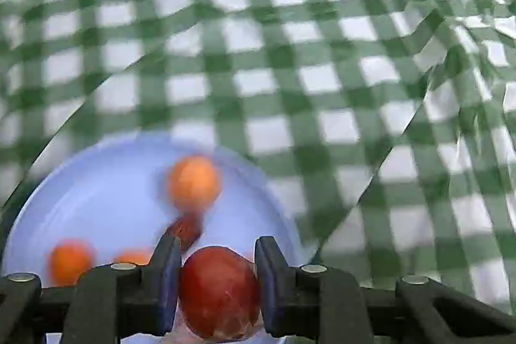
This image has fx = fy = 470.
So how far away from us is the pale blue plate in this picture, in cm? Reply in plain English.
33.4 cm from the camera.
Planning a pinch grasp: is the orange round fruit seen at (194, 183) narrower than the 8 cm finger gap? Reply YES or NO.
YES
